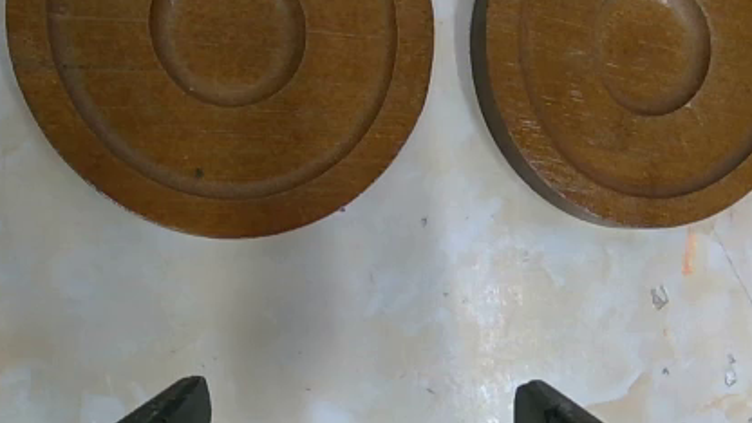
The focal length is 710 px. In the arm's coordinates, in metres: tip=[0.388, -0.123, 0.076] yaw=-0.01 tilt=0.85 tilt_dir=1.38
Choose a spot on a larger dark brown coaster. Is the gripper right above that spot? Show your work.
Larger dark brown coaster: pixel (223, 31)
Going straight down, the gripper lands at: (325, 367)
Offset right in the picture ≈ -0.028 m
Offset up in the picture ≈ 0.091 m
Picture right, in the arm's axes = (cos(yaw), sin(yaw)) = (cos(-0.01), sin(-0.01)) = (1.000, -0.010)
Picture up, in the arm's axes = (-sin(yaw), cos(yaw)) = (0.010, 1.000)
Move = offset right × picture right + offset up × picture up = -0.028 × (1.000, -0.010) + 0.091 × (0.010, 1.000) = (-0.027, 0.091) m
Target = tip + move = (0.388, -0.123) + (-0.027, 0.091) = (0.361, -0.032) m
Distance to move = √((-0.027)² + 0.091²) = 0.095 m
Lined up (within 0.02 m)? 0.095 ≥ 0.02, so no
